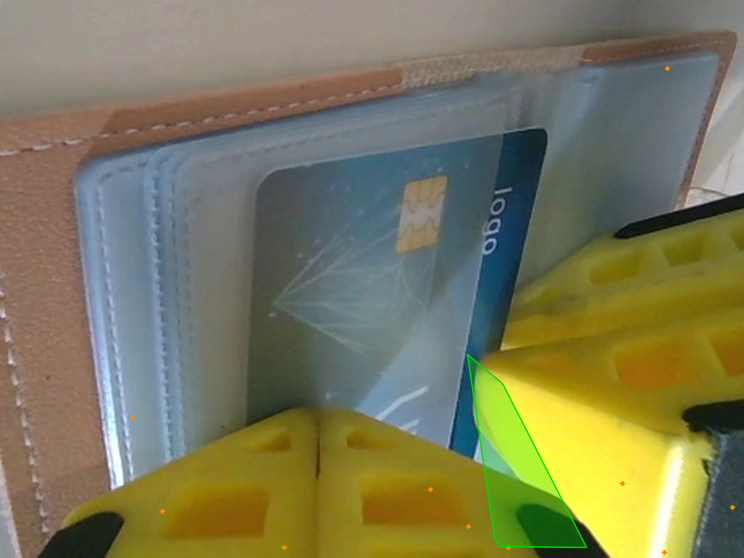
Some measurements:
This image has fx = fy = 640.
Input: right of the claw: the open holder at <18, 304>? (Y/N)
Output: N
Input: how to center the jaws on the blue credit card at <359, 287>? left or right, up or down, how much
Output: right 0.5 cm, up 2.4 cm
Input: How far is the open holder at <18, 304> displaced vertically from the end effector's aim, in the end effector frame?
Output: up 3.5 cm
